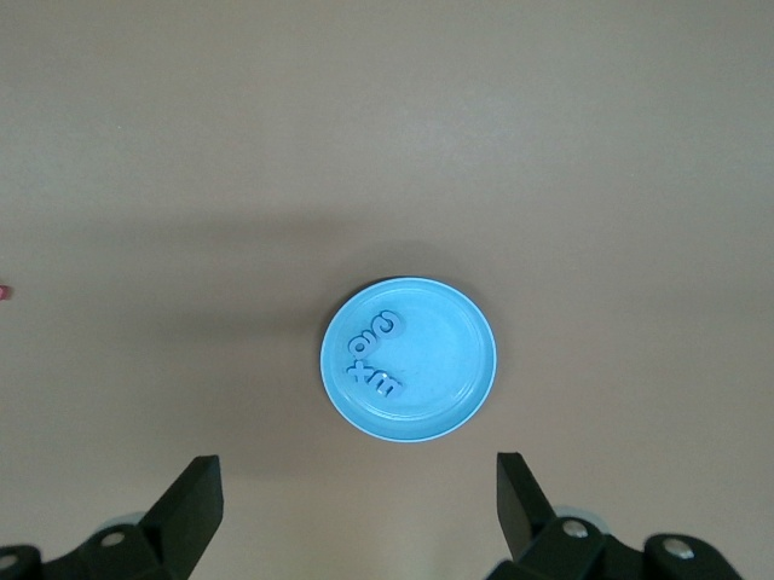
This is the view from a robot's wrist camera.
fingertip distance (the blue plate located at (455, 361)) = 393 millimeters
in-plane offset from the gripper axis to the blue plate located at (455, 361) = right: 91 millimeters / down: 66 millimeters
